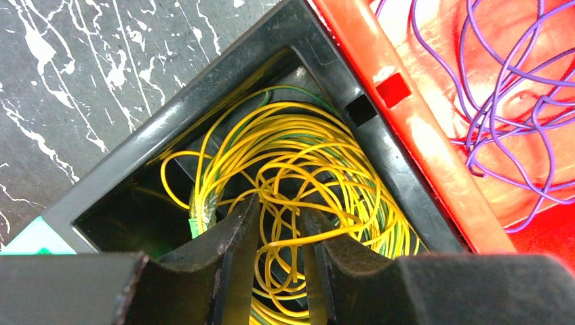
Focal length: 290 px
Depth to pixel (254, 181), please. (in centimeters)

about 17 centimeters

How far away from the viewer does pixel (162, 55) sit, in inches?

about 6 inches

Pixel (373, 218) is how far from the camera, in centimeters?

about 15 centimeters

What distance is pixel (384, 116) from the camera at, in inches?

about 3 inches

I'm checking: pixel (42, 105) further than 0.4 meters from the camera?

no

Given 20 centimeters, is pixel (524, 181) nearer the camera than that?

yes

